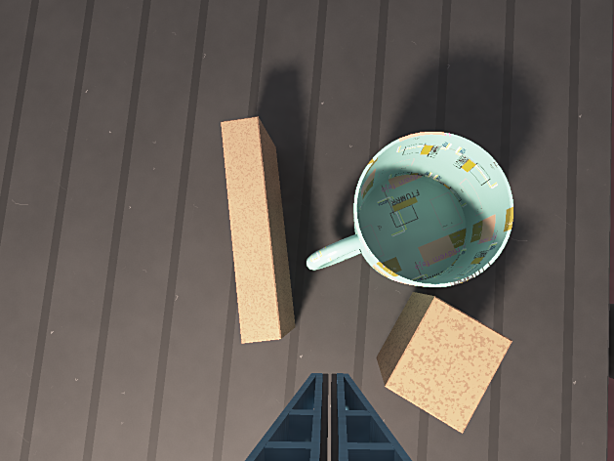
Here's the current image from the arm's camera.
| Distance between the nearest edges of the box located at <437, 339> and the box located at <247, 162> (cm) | 7 |
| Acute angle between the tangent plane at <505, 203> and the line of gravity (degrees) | 1 |
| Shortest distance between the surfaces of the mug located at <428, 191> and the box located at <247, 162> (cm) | 2 |
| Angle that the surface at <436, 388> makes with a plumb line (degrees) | 90 |
